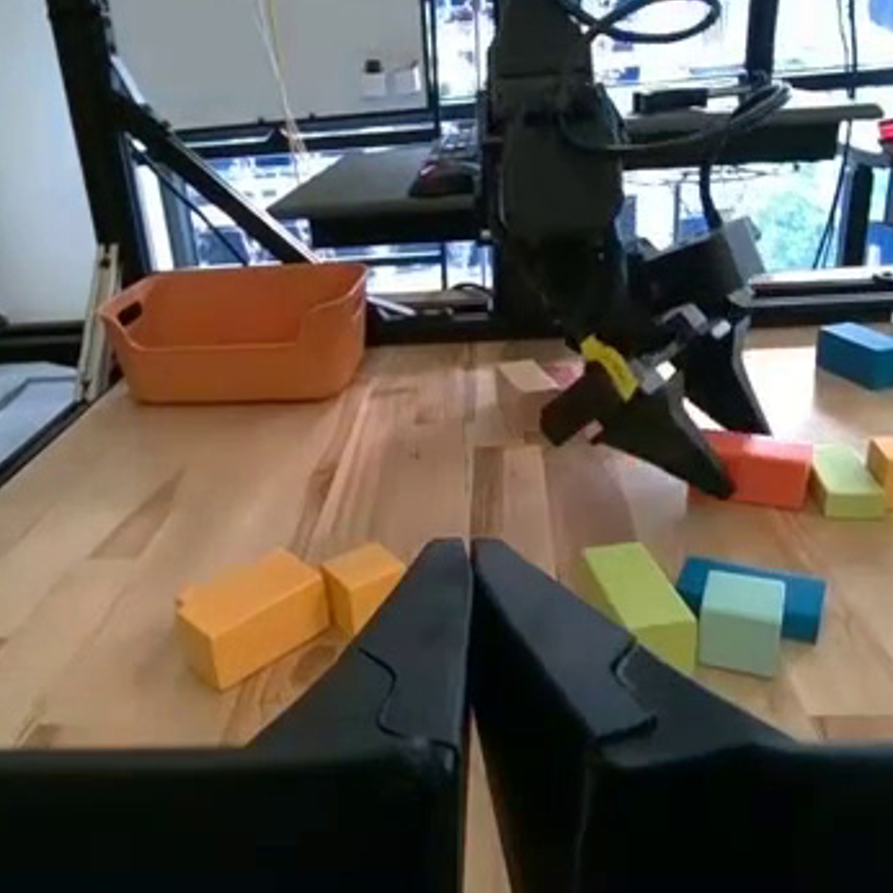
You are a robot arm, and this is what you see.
Input: Should the camera swing right or left to bring the green block @ x=633, y=597 toward the centre of the view?
Output: right
Input: Someone directly in front of the camera, looking back at it, wants to face the green block @ x=633, y=597. Should they turn left or right?
Output: left
Input: If the left and right halves of the photo were swapped, would the red block @ x=767, y=463 end up in the left half?
Output: yes
